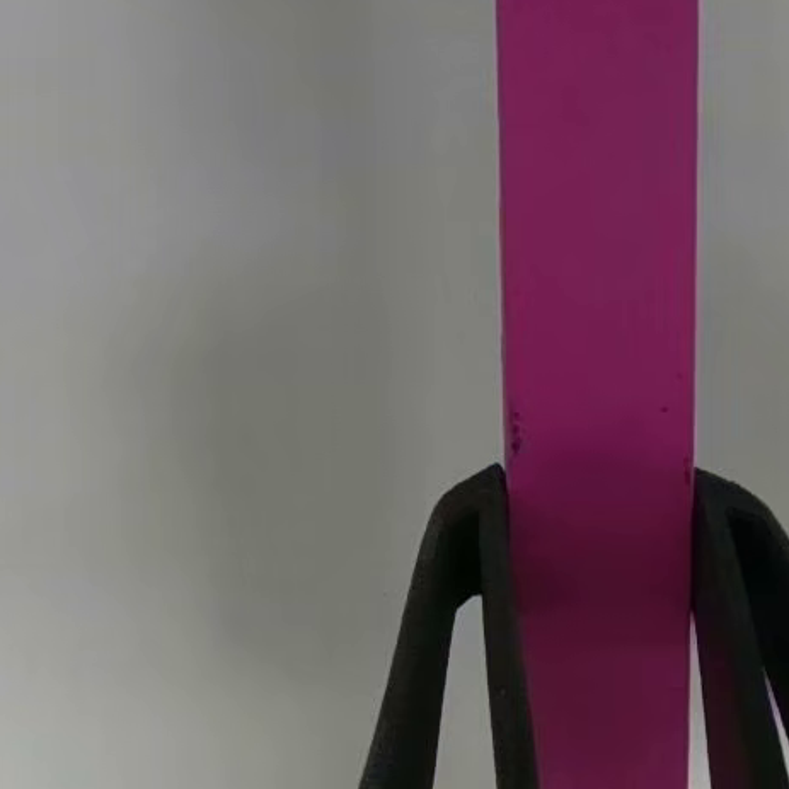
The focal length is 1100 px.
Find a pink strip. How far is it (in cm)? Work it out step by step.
Position in the image: (600, 292)
Edges: (506, 479), (694, 479)
Size in pixels = 694 - 506 = 188 px
Actual size: about 2.0 cm
Depth = focal length * actual size / size in pixels = 1100 * 2.0 / 188 = 11.7 cm
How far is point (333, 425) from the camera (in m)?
0.164
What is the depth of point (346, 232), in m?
0.160
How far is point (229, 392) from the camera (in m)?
0.164
